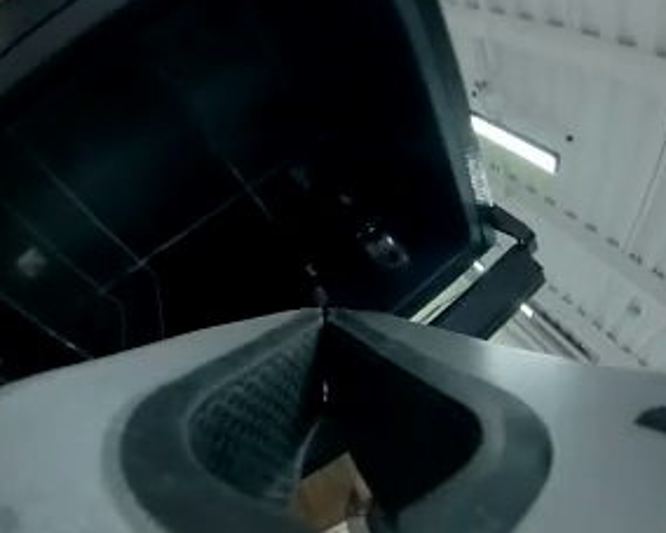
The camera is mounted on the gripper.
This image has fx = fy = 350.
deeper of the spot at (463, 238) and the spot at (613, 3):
spot at (613, 3)
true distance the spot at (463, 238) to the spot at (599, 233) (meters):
3.4
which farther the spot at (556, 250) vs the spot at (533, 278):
spot at (556, 250)
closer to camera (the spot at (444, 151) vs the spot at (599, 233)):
spot at (444, 151)
